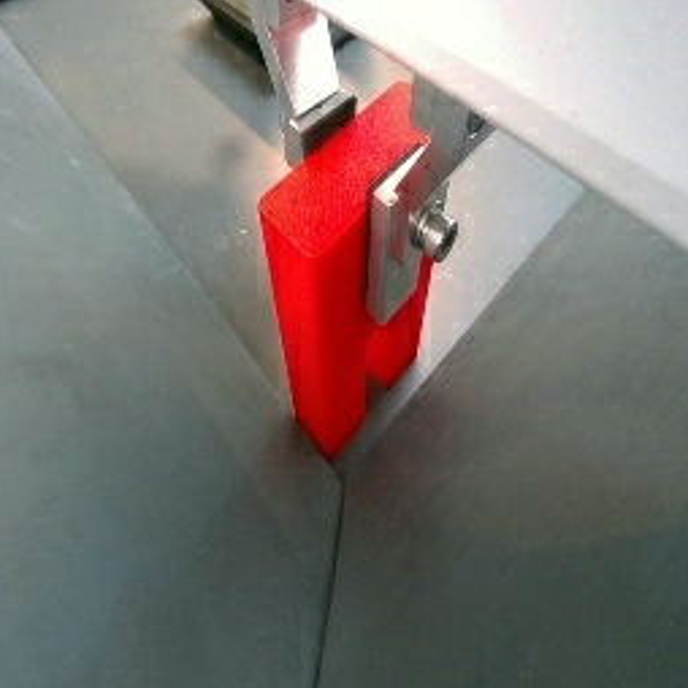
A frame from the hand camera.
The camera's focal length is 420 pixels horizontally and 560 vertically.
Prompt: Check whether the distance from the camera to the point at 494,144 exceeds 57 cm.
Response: no

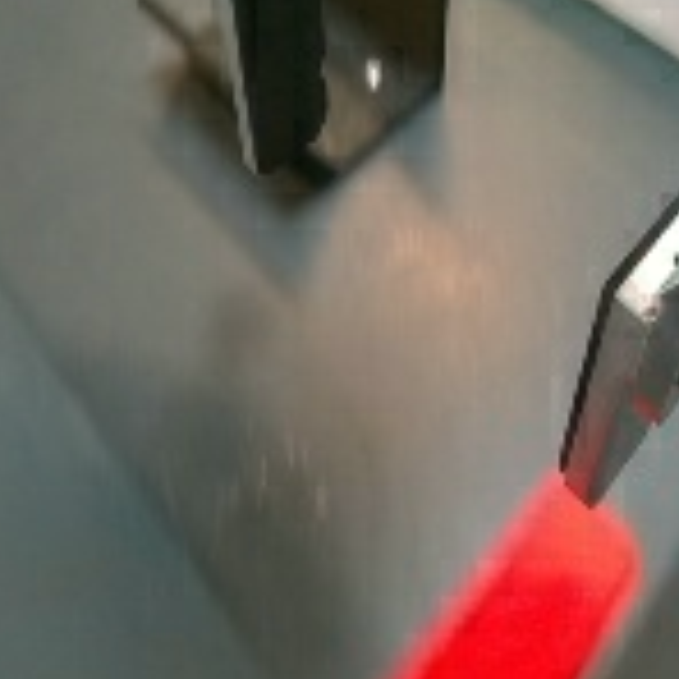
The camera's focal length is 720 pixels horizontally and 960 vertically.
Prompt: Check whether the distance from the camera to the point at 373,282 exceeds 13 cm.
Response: yes

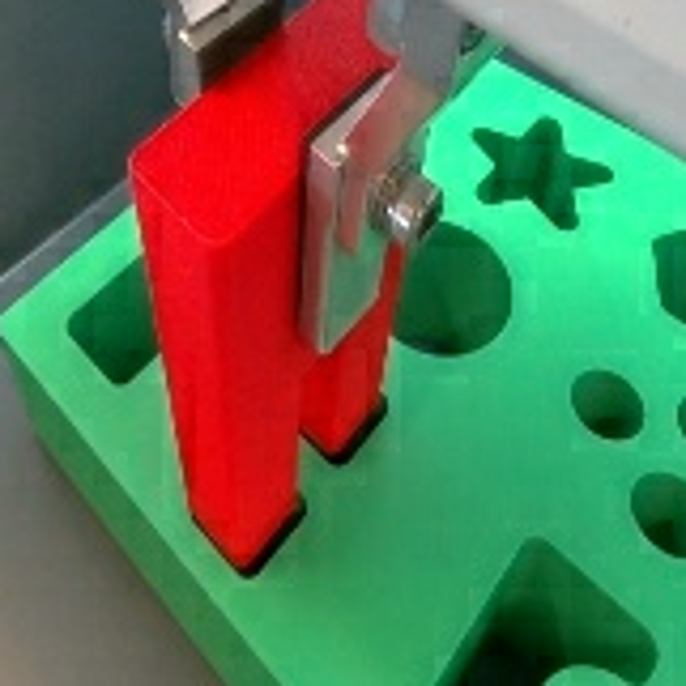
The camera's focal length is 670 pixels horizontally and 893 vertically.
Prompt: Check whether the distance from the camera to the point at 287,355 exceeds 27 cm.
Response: no

